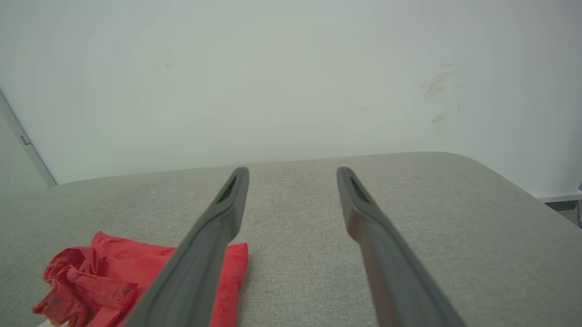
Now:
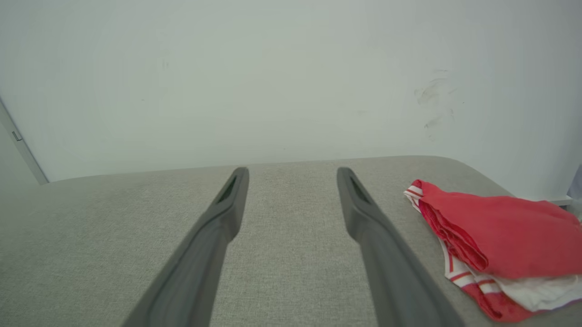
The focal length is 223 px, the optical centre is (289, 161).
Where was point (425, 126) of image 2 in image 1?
[432, 122]
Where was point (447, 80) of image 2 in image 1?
[453, 74]
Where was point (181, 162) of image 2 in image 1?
[186, 162]
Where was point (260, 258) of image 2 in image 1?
[268, 257]
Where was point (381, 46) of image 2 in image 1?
[385, 41]
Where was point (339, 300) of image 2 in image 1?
[348, 300]
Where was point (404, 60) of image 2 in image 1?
[409, 55]
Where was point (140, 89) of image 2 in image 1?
[145, 90]
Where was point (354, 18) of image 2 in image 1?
[357, 13]
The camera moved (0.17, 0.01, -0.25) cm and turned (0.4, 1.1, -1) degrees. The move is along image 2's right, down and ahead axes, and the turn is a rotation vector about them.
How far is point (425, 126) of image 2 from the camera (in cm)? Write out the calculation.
In image 1: (432, 122)
Lens distortion: small
With the camera's turn undone = (432, 122) rotated by (-0.4, -1.1, 1) degrees = (427, 126)
Parallax in x = 427 - 425 = 2 px, too small to triangulate
Depth ≈ 64.2 cm
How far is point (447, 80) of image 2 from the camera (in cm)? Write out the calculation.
In image 1: (453, 74)
Lens distortion: small
With the camera's turn undone = (453, 74) rotated by (-0.4, -1.1, 1) degrees = (448, 80)
Parallax in x = 448 - 447 = 1 px, too small to triangulate
Depth ≈ 58.6 cm
